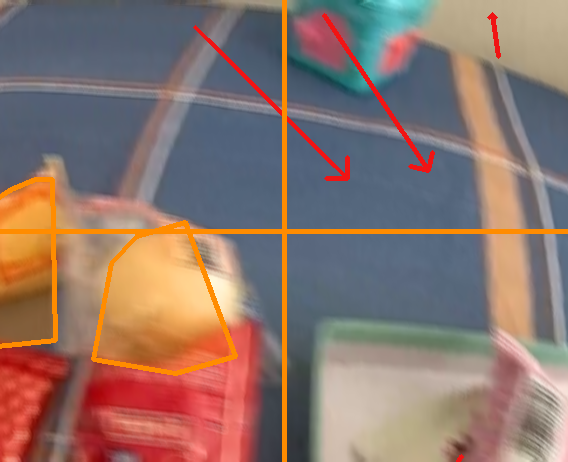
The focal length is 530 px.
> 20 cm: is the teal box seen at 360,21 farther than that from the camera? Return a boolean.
True
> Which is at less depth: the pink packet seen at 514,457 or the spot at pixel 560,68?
Of the two, the pink packet seen at 514,457 and the spot at pixel 560,68, the one nearest the camera is the pink packet seen at 514,457.
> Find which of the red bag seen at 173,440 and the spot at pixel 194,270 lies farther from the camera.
As for the red bag seen at 173,440 and the spot at pixel 194,270, the farther away is the spot at pixel 194,270.
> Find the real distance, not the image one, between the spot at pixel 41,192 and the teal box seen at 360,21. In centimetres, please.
The segment joining the spot at pixel 41,192 and the teal box seen at 360,21 has a length of 22.3 cm.
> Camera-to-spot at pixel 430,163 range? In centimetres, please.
Relative to the camera, the spot at pixel 430,163 sits at a depth of 33.0 cm.
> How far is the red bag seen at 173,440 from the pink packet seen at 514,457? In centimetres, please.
The pink packet seen at 514,457 lies at a distance from the red bag seen at 173,440 of about 11.7 cm.
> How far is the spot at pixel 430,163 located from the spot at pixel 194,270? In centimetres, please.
Measured in 3D, the distance from the spot at pixel 430,163 to the spot at pixel 194,270 is 19.4 cm.
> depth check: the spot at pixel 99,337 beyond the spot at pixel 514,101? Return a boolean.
False
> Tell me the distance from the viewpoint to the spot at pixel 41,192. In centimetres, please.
The estimated depth of the spot at pixel 41,192 from the camera is 23.4 cm.
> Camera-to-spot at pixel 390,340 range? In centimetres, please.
Seen from the camera, the spot at pixel 390,340 lies at a depth of 22.0 cm.
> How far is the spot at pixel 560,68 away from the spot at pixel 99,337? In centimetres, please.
A string stretched from the spot at pixel 560,68 to the spot at pixel 99,337 would measure 48.9 cm.
